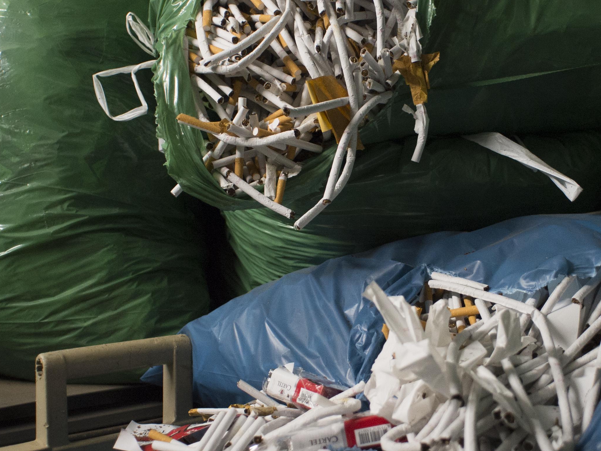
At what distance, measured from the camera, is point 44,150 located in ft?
3.96

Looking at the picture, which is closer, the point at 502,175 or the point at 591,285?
the point at 591,285

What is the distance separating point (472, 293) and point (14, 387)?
28.1 inches

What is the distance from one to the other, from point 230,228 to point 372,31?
501 mm

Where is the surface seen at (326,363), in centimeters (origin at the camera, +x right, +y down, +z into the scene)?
(3, 16, 95)

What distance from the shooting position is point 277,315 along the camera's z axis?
1045 mm

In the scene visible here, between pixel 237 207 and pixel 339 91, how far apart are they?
21cm

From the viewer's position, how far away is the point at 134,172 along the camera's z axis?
4.15 ft

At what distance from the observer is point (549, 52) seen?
3.10ft

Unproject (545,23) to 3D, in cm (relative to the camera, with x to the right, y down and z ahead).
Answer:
(29, -24, 93)

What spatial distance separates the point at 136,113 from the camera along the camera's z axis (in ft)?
3.67

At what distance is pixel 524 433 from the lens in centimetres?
64

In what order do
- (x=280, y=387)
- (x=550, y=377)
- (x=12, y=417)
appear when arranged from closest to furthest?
(x=550, y=377)
(x=280, y=387)
(x=12, y=417)

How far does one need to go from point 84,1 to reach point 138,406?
0.60 meters

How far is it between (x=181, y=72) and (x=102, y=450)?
44 cm

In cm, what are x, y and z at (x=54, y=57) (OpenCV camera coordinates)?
(-36, -25, 123)

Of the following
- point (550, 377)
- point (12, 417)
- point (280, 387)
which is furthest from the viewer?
point (12, 417)

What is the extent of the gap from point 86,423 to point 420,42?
648 millimetres

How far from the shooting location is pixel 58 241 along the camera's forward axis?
1206 mm

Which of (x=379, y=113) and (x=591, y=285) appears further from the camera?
(x=379, y=113)

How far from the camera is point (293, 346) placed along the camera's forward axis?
3.26ft

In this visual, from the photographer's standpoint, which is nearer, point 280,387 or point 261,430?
point 261,430

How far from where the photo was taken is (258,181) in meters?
0.91
